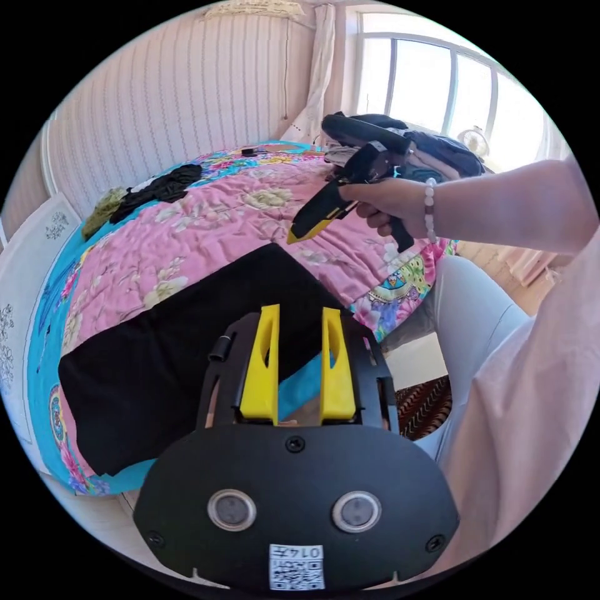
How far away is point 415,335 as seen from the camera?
65.8 centimetres

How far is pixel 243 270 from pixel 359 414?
35.2cm

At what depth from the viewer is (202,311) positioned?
300mm

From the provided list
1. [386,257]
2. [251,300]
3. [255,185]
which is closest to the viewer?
[251,300]

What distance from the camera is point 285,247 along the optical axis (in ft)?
1.355

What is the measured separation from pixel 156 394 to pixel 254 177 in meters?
0.904

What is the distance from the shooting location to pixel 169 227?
1.600ft

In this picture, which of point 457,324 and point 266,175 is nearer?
point 457,324

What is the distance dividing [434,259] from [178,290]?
2.391 ft

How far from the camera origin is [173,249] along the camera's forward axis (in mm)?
416

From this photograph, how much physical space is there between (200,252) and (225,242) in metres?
0.072

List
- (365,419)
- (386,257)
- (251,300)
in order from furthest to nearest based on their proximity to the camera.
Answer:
(386,257)
(251,300)
(365,419)

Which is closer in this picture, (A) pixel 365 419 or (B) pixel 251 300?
(A) pixel 365 419

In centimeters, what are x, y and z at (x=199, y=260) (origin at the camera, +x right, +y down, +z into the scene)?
(-25.6, -11.2, 38.4)

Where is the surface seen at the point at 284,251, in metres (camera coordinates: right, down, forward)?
(-0.043, -0.125, 0.392)

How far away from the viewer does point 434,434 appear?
0.210m

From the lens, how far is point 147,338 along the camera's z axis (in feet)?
0.851

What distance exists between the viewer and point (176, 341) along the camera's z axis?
26.5 centimetres

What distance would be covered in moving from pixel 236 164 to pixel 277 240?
1.027 m

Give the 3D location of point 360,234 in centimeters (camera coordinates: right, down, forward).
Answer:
(15.7, -19.7, 44.4)

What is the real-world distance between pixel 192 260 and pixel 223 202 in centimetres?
34.8

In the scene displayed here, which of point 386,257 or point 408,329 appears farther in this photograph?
point 408,329

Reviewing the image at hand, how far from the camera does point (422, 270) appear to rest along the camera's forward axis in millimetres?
456
